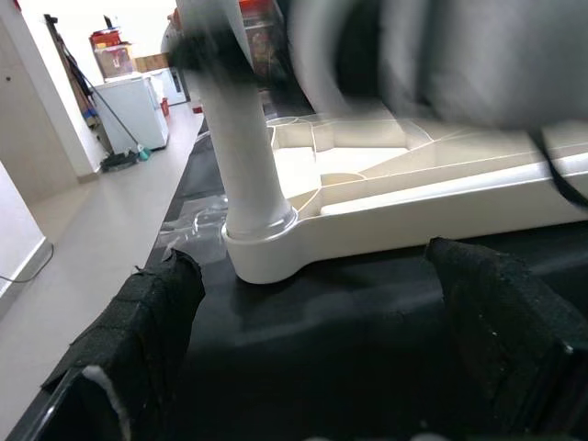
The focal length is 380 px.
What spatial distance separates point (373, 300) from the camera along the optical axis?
0.771 feet

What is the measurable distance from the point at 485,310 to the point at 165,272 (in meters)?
0.069

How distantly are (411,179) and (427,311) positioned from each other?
0.367ft

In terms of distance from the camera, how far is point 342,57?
0.123 m

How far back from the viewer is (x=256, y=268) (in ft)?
0.827

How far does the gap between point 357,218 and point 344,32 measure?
0.489ft

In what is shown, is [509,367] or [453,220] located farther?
[453,220]

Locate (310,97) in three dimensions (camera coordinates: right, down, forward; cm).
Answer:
(0.5, -4.7, 14.2)

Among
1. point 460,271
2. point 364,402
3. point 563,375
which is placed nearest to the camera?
point 563,375

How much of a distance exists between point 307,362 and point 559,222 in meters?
0.192

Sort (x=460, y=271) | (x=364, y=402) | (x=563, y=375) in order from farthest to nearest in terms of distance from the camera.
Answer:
(x=364, y=402) → (x=460, y=271) → (x=563, y=375)

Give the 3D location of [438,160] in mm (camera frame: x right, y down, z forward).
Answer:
(132, -57, 347)

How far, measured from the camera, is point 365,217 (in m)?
0.253

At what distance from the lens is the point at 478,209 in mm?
245

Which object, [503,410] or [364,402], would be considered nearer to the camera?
[503,410]

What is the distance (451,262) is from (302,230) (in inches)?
6.59

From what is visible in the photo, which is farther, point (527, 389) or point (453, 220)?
point (453, 220)

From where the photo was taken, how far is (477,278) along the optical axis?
3.14 inches

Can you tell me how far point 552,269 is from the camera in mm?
229

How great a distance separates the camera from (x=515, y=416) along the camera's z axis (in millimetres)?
68

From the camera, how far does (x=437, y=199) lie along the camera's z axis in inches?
9.67

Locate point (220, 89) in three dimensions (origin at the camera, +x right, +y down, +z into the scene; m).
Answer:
(-0.041, -0.072, 0.202)

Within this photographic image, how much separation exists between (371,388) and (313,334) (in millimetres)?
43
